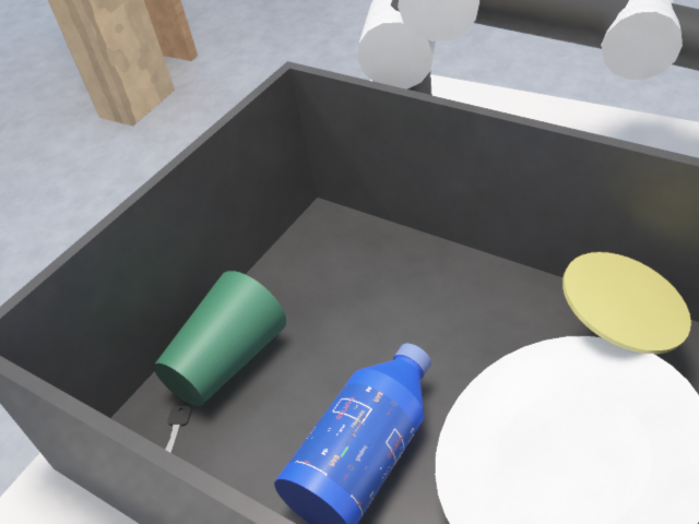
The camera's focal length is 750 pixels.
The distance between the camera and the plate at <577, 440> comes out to 0.546 metres.
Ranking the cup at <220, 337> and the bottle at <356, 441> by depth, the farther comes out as the cup.
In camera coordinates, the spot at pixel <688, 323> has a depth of 0.579 metres.
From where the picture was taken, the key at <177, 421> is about 0.662 metres away.
